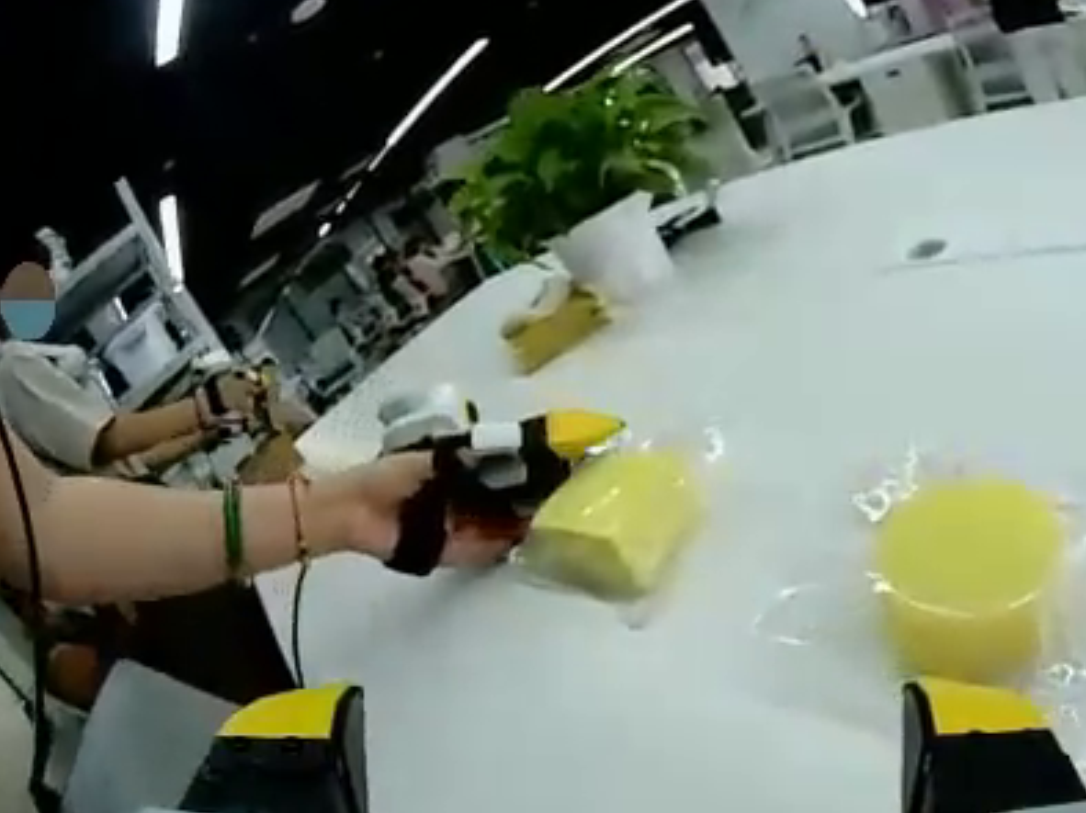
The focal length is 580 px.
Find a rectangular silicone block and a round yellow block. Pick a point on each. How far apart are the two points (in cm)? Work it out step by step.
Rectangular silicone block: pixel (618, 522), depth ≈ 30.9 cm
Round yellow block: pixel (968, 577), depth ≈ 17.4 cm
Gap across the image ≈ 12.4 cm
Depth gap = 30.9 − 17.4 = 13.5 cm
Distance = √(gap across the image² + depth gap²) = √(12.4² + 13.5²) = 18.3 cm
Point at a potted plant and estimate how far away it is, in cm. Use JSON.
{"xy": [585, 186], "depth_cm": 70.5}
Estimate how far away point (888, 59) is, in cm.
232.6
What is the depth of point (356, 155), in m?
4.618
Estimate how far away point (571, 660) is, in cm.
29.8
